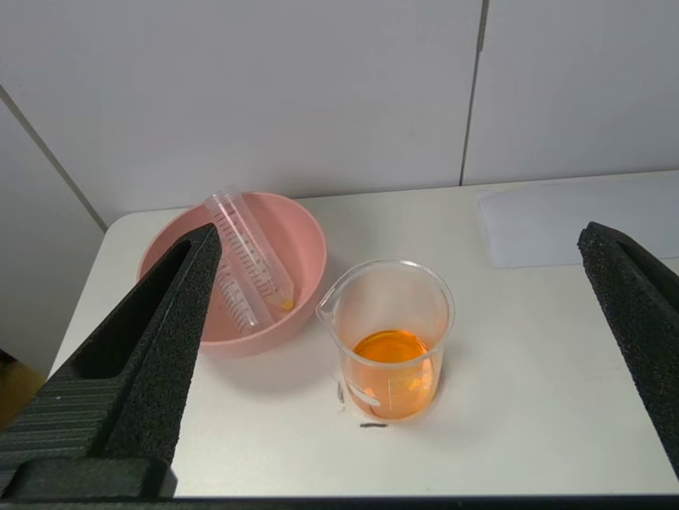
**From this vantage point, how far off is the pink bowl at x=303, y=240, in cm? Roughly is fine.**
41 centimetres

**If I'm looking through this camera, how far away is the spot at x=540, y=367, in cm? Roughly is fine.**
36 centimetres

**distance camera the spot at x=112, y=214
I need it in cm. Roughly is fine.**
52 centimetres

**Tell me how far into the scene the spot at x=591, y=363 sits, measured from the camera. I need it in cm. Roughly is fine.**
36 centimetres

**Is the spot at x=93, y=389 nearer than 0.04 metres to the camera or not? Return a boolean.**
False

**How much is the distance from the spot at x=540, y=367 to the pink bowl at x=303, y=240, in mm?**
226 millimetres

